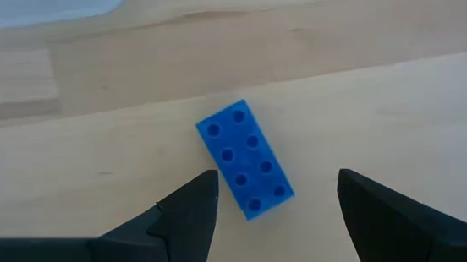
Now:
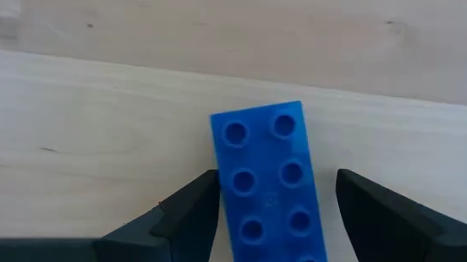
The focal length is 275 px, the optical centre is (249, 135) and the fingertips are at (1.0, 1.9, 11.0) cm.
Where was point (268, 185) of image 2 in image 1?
[241, 153]
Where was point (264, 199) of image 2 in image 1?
[241, 161]
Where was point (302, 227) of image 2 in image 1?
[268, 169]
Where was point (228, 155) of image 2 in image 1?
[213, 143]
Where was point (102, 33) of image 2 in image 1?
[112, 90]
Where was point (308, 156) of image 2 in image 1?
[259, 129]
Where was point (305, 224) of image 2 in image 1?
[269, 167]
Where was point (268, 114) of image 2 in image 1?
[228, 112]
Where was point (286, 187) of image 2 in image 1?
[252, 150]
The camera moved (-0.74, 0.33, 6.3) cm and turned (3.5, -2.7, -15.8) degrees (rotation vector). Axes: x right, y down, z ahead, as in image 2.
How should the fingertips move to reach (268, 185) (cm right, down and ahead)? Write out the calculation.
Same point in image 1: (241, 153)
Lens distortion: small
Corrected for the turn = (241, 153) rotated by (-3.5, 2.7, 15.8) degrees = (247, 169)
Disparity in x = 247 − 268 = -21 px
Pixels from centre = 247 − 249 = -2 px
Depth = (focal length × move right − pixels from centre × move ahead) ÷ disparity = (275 × (-0.74) − (-2) × 6.3) ÷ (-21) = (-203.5 − (-12.6)) ÷ (-21) = -190.9 ÷ (-21) = 9.1 cm
Right of the camera = (x − centre x) × depth ÷ focal length = (268 − 249) × 9.1 ÷ 275 = 0.6 cm
Down from the camera = (y − centre y) × depth ÷ focal length = (185 − 135) × 9.1 ÷ 275 = 1.7 cm
From the fingertips = (right, down, depth) − fingertips = (0.6, 1.7, 9.1) − (1.0, 1.9, 11.0) = (-0.4, -0.2, -1.9) cm
Is that point where the fingertips would close? yes
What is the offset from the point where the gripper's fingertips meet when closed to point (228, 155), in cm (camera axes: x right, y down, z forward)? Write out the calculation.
Same point in image 1: (213, 143)
Lens distortion: small
Corrected for the turn = (213, 143) rotated by (-3.5, 2.7, 15.8) degrees = (223, 151)
Disparity in x = 223 − 228 = -5 px, too small to triangulate
Depth ≈ 9.2 cm
Right of the camera = (x − centre x) × depth ÷ focal length = (228 − 249) × 9.2 ÷ 275 = -0.7 cm
Down from the camera = (y − centre y) × depth ÷ focal length = (155 − 135) × 9.2 ÷ 275 = 0.7 cm
From the fingertips = (right, down, depth) − fingertips = (-0.7, 0.7, 9.2) − (1.0, 1.9, 11.0) = (-1.7, -1.2, -1.8) cm
Is that point where the fingertips would close? maybe
